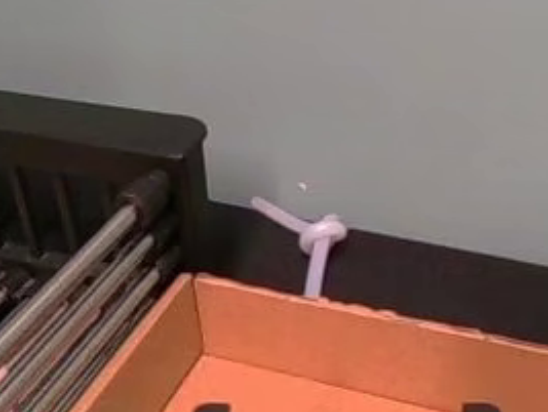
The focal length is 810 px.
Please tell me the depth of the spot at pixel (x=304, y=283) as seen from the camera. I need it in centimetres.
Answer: 37.6 cm.
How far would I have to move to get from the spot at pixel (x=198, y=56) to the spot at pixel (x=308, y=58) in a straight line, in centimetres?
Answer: 6.1 cm.
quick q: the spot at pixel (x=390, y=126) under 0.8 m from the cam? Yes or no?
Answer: Yes.
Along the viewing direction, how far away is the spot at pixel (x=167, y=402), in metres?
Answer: 0.314 m.
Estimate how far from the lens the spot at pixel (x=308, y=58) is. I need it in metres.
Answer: 0.378 m.
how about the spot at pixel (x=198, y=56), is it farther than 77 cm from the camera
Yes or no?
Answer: No.
